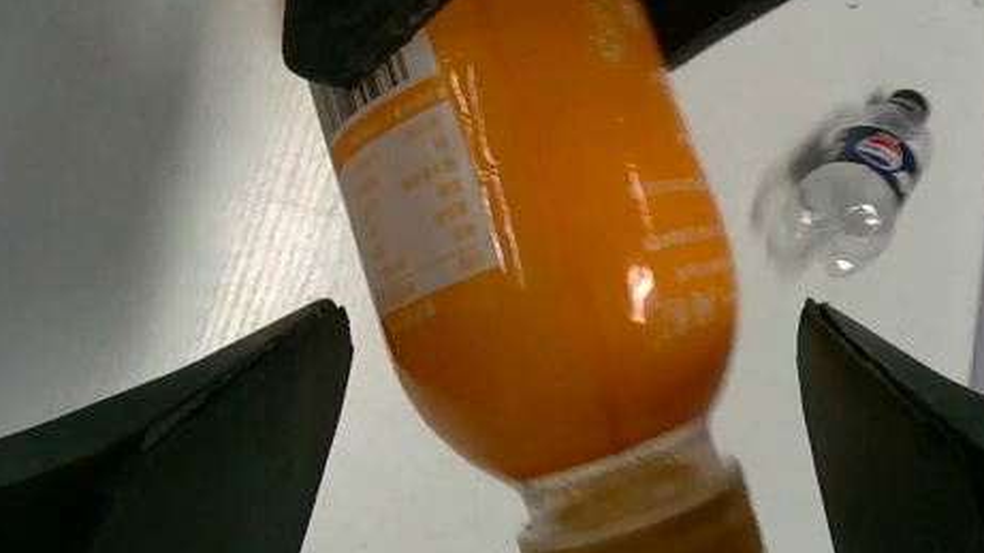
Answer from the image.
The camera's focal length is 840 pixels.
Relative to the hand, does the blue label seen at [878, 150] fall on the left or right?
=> It's right for the blue label seen at [878, 150].
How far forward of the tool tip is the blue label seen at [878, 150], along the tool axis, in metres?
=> I'd say 0.271 metres.
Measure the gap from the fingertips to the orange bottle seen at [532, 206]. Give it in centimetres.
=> Close to 3.4 centimetres.
